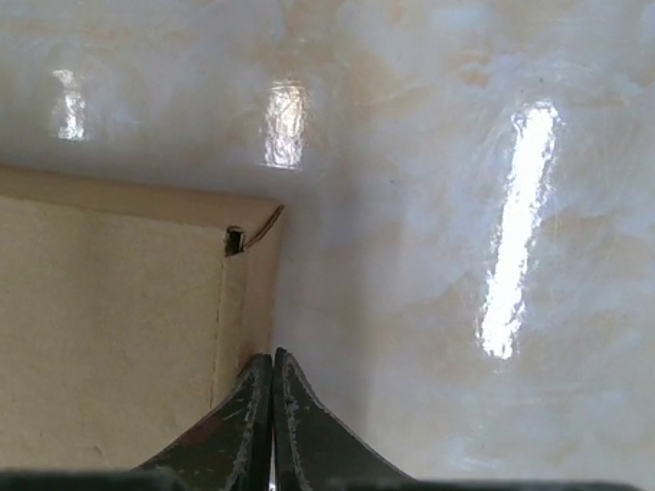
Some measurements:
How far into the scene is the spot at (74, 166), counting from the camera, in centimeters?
16.9 centimeters
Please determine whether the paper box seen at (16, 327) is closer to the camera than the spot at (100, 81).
Yes
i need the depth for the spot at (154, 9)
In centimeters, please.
15.6 centimeters
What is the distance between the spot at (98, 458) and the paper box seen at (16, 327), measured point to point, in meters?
0.039 meters
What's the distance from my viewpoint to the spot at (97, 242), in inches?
4.9 inches
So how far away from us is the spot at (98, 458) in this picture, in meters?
0.136 meters
